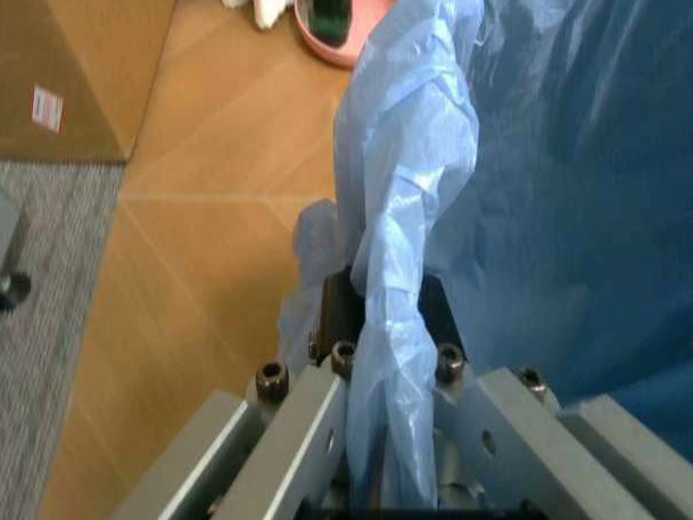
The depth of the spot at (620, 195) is 8 in.
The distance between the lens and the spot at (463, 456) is 3 in.
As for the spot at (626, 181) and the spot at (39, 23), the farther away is the spot at (39, 23).
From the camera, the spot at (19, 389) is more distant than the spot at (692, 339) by 9 in.
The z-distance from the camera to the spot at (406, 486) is 3 in.
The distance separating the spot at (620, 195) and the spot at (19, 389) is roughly 23 in.
